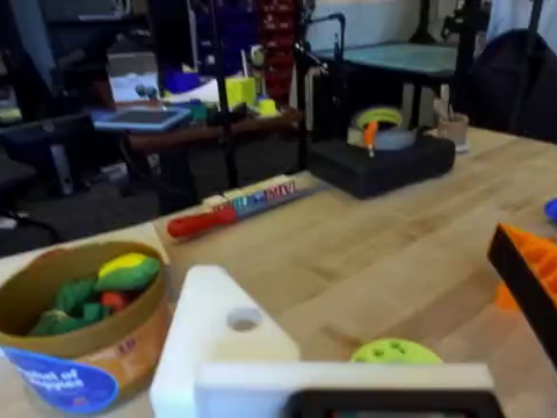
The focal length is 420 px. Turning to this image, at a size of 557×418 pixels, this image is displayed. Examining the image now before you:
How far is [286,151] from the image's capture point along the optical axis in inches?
128.41

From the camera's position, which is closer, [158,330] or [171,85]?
[158,330]

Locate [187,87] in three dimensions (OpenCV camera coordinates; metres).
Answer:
(-0.410, -0.548, 1.939)

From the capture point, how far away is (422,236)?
1.924 ft

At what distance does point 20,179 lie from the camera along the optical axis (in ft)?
7.300

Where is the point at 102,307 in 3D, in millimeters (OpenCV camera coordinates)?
(-151, 84, 370)

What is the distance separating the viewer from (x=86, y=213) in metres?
2.667

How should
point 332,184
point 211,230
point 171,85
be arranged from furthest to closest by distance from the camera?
point 171,85
point 332,184
point 211,230

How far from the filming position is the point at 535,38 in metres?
1.470

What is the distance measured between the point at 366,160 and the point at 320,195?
0.097m

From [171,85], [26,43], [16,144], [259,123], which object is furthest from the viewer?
[26,43]

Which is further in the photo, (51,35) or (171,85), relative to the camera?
(51,35)

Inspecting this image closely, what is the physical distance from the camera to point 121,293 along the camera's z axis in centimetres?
39.4

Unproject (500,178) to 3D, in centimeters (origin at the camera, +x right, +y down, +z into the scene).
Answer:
(40.4, -5.6, 75.2)

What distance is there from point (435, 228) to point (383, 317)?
0.216 meters

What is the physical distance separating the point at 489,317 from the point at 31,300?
0.447m

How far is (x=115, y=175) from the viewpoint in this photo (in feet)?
10.060

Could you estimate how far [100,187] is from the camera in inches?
119.78

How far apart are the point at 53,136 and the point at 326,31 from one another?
1902 mm

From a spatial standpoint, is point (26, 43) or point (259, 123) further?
point (26, 43)

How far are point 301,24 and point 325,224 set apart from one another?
1.727m

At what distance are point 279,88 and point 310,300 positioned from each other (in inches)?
138.04

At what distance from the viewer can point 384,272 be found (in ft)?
1.691
